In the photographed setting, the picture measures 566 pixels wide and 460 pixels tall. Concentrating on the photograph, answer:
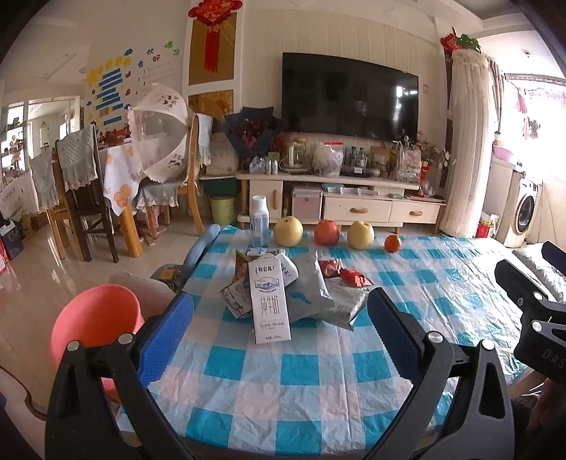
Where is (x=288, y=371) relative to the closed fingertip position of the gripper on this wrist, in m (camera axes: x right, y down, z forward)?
(0.013, 0.170, 0.138)

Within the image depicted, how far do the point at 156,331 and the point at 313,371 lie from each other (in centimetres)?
27.7

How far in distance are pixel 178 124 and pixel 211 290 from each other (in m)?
1.24

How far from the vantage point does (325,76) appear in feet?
4.55

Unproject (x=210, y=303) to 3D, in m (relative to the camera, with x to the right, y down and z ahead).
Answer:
(-0.136, 0.142, 0.393)

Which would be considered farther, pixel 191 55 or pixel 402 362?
pixel 191 55

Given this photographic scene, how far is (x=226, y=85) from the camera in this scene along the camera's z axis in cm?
147.3

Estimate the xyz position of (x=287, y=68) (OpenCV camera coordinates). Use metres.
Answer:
(0.057, -1.288, 1.369)

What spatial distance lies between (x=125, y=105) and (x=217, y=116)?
1103 mm

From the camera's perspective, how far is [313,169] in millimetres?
1545

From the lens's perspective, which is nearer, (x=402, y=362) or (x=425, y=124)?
(x=402, y=362)

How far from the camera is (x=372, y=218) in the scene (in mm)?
1607

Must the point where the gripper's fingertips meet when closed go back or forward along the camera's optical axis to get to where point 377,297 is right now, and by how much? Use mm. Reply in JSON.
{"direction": "back", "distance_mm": 32}

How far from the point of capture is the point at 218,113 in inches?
62.21

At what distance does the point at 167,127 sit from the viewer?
1.33 metres

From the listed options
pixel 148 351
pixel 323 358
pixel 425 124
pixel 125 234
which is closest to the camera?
pixel 148 351

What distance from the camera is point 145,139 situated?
1.17 metres

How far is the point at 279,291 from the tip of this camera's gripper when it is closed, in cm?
21.1

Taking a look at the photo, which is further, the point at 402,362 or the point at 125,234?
the point at 125,234

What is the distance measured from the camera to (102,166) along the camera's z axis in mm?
938

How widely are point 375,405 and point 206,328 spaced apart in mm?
298

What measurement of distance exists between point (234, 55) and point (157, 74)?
0.78 m

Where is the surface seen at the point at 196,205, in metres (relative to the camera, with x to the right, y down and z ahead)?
(-0.612, -0.185, 1.499)

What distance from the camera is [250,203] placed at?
562 mm

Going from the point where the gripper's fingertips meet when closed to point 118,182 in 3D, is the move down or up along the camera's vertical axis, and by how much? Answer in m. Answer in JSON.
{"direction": "up", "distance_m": 0.333}

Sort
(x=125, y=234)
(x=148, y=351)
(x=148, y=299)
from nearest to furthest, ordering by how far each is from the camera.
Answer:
(x=148, y=351) → (x=148, y=299) → (x=125, y=234)

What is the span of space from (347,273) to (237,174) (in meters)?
1.30
